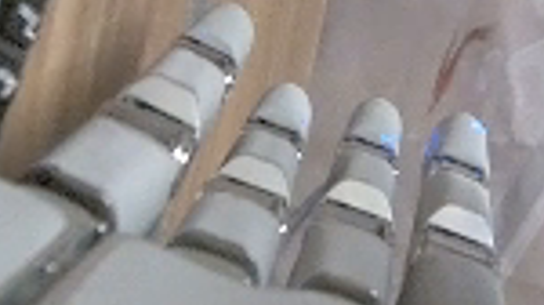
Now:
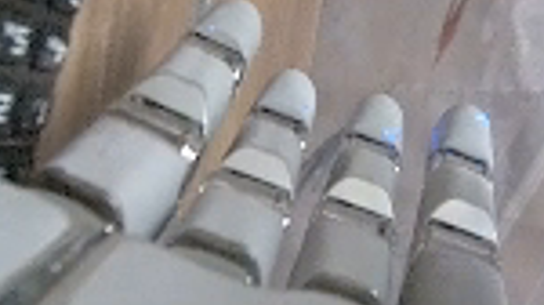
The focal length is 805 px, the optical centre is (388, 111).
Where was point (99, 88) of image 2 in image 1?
[86, 93]
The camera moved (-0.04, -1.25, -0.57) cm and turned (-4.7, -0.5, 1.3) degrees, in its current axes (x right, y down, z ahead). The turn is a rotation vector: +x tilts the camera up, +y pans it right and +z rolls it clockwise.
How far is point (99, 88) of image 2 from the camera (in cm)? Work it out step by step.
In image 1: (86, 93)
Lens distortion: small
Without the rotation = (86, 93) rotated by (4.7, 0.5, -1.3) degrees = (91, 34)
Disparity in y = 34 - 88 = -54 px
Pixels from centre = 34 - 111 = -77 px
Depth = (focal length * move down - pixels from centre * move ahead) / disparity = (805 * (-1.25) - (-77) * (-0.57)) / (-54) = (-1006.25 - 43.89) / (-54) = -1050.14 / (-54) = 19.4 cm
